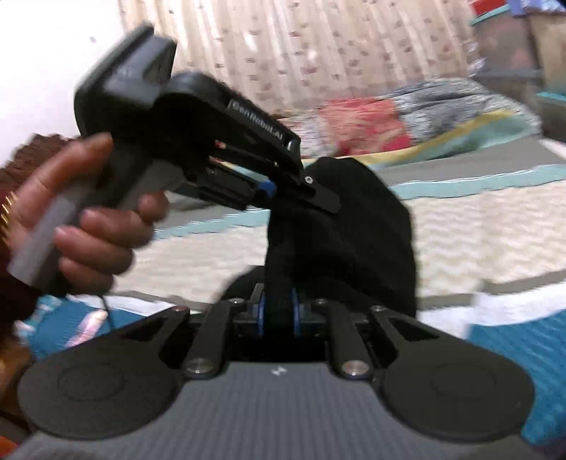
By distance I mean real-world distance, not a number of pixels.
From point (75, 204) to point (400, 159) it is 65 cm.
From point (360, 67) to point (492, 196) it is 107 cm.
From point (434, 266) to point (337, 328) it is 27 cm.
